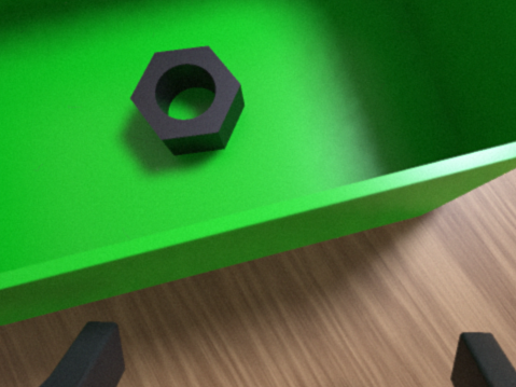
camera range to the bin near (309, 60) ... 18.5 cm
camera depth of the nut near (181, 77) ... 17.5 cm
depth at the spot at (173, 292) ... 16.8 cm
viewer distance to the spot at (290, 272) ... 16.7 cm
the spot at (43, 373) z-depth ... 16.4 cm
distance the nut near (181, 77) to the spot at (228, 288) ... 9.1 cm
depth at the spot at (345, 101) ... 18.0 cm
